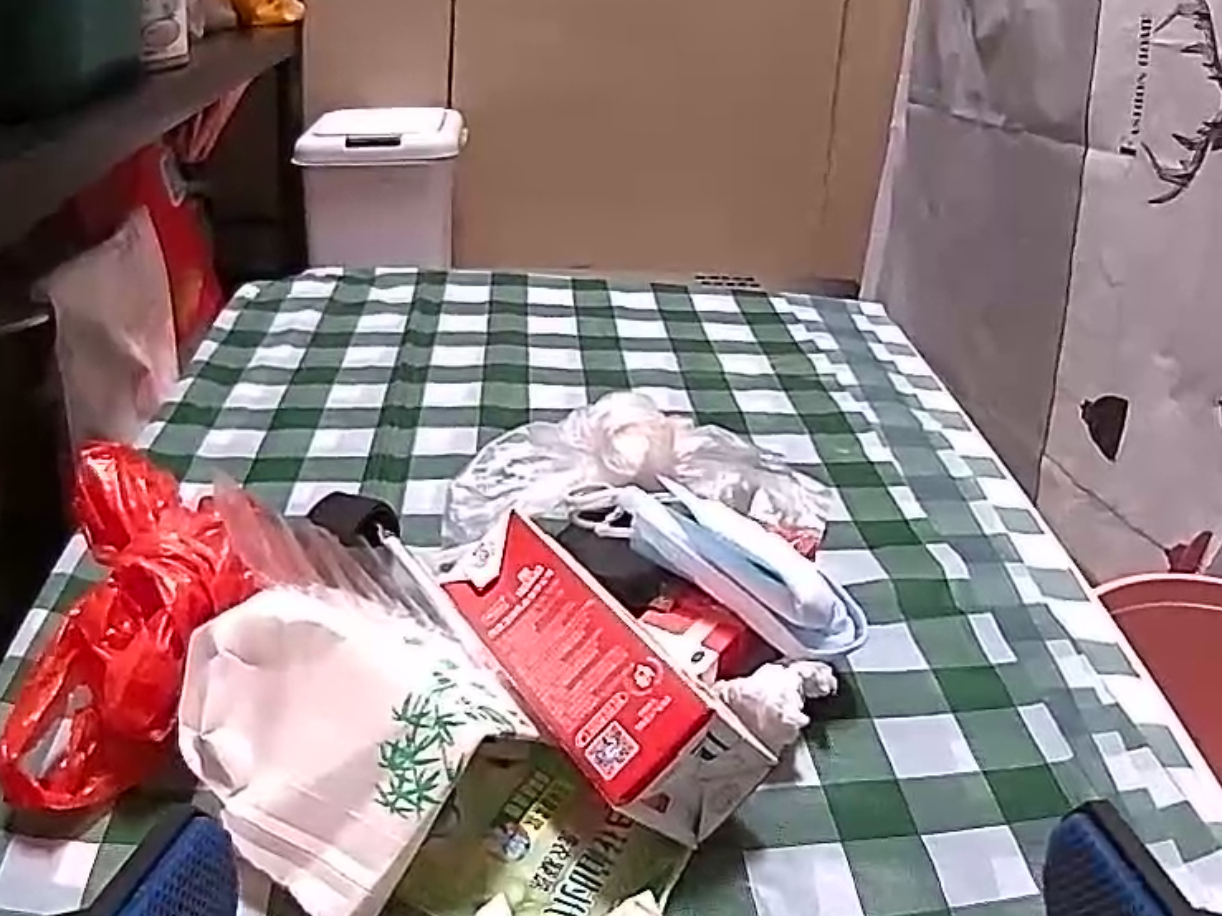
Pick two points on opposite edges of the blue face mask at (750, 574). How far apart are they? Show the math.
Real span: about 10.6 cm
Edges: (627, 487), (855, 648)
Span in the image = sqrt((855 - 627)^2 + (648 - 487)^2) = 279 px
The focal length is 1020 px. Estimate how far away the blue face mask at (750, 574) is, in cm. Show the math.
Depth = focal length * real span / span in the image = 1020 * 10.6 / 279 = 38.8 cm
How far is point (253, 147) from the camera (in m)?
1.23
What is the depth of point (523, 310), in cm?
70.2
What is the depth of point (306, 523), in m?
0.37
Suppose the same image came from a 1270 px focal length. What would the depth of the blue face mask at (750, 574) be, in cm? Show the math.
Depth = focal length * real span / span in the image = 1270 * 10.6 / 279 = 48.3 cm
